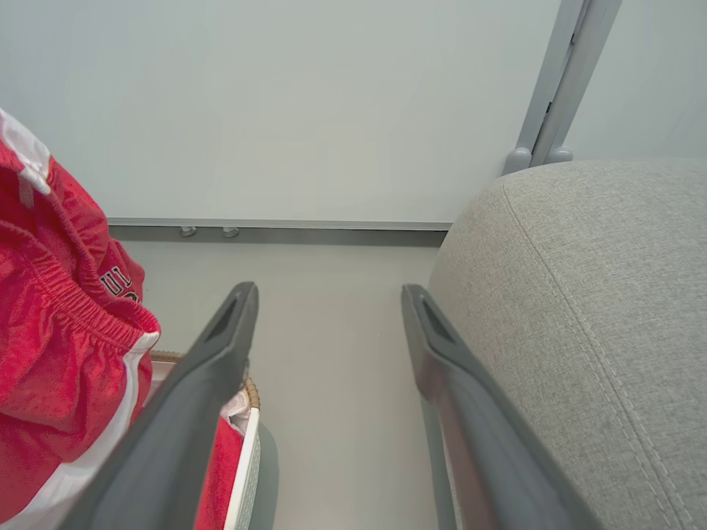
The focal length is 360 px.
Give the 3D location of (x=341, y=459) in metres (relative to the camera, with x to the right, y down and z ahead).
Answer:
(-0.016, 0.258, 0.477)

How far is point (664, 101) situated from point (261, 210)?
2.280ft

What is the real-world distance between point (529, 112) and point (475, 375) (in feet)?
2.092

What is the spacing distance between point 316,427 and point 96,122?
630 millimetres

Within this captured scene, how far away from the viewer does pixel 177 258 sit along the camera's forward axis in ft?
2.468

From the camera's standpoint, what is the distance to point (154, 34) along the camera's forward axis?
1.636ft

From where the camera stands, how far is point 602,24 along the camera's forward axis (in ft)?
1.690

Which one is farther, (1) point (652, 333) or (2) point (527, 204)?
(2) point (527, 204)

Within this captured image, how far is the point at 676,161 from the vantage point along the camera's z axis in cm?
36.1

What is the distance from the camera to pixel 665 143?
63.2 cm

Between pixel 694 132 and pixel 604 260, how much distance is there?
56.0cm

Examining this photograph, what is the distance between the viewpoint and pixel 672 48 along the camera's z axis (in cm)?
53.3

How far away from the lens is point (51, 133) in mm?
592

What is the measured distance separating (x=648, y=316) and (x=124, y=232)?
93.9cm

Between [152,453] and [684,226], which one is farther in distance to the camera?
[684,226]

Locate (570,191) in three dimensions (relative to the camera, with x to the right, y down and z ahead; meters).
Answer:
(0.188, -0.064, 0.330)

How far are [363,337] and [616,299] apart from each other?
41.8cm

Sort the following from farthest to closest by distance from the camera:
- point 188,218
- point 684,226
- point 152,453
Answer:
point 188,218 → point 684,226 → point 152,453

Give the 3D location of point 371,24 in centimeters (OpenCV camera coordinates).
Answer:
(2.6, -34.0, 50.6)

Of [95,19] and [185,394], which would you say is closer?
[185,394]

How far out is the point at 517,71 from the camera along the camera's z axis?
0.555 m

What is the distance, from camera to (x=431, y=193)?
0.695m

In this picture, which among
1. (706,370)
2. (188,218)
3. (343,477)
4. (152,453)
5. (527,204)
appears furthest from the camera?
(188,218)
